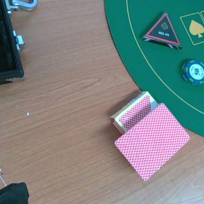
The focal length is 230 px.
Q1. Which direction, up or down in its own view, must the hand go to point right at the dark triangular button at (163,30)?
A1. up

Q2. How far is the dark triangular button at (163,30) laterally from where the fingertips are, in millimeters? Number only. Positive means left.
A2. -43

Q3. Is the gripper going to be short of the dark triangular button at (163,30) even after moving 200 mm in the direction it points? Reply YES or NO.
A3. YES.

